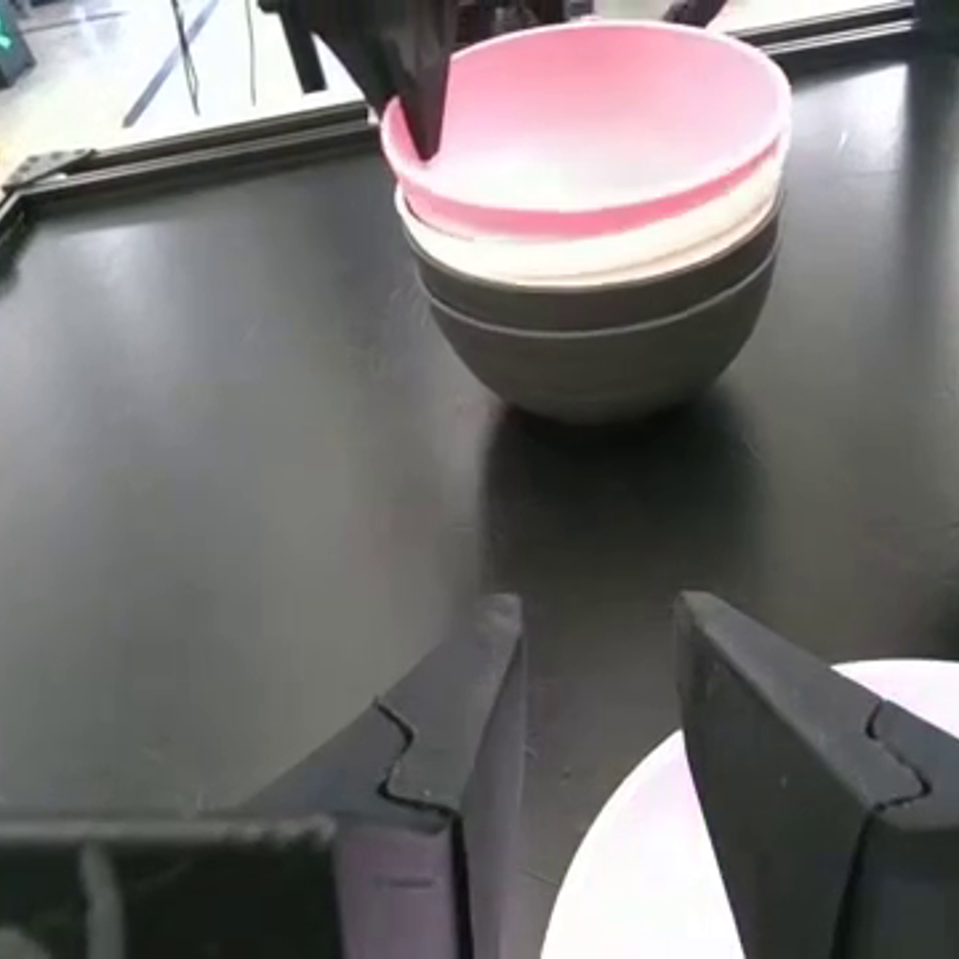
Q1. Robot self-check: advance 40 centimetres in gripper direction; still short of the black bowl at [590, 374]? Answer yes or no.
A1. No.

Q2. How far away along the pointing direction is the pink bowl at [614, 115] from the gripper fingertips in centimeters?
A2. Approx. 30.6 centimetres.

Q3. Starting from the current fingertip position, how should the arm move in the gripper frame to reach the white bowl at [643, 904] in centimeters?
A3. Right: 1.6 centimetres, down: 9.4 centimetres, forward: 4.9 centimetres.

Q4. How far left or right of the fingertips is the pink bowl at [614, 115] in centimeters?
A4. Right: 2.7 centimetres.

